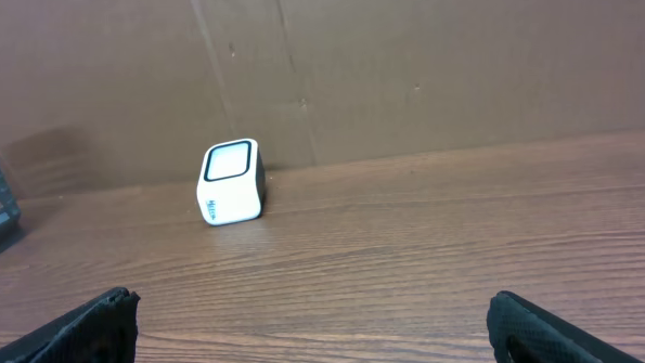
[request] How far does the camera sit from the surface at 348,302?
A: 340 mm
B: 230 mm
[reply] A
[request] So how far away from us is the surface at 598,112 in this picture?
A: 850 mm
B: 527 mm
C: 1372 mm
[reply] B
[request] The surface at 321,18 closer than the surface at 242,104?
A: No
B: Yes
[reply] B
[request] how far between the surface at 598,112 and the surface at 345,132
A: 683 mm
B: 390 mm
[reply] B
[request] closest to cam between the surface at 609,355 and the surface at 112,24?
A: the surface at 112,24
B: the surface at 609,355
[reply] B
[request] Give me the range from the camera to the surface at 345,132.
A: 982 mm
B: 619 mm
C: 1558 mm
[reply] B
